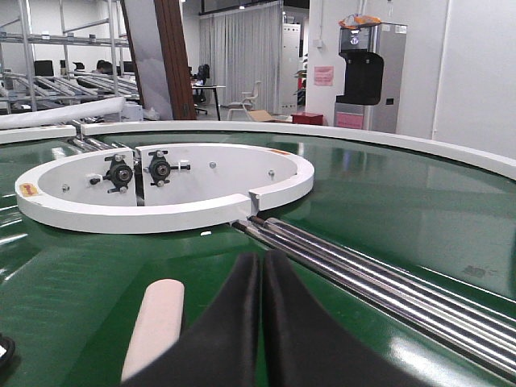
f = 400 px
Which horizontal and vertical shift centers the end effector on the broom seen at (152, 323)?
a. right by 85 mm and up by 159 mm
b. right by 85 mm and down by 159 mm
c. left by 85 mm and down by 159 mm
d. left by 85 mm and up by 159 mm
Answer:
c.
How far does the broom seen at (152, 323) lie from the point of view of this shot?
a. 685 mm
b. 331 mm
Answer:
b.
